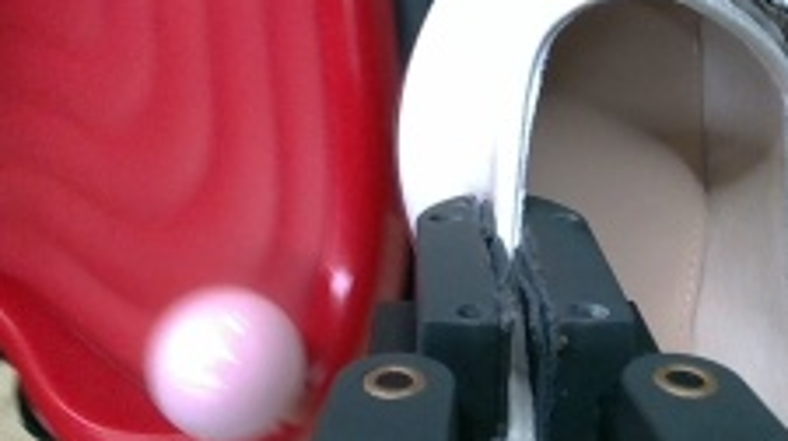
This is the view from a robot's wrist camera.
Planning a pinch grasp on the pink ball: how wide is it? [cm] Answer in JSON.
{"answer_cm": 3.0}

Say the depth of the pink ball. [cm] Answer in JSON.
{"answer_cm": 15.3}

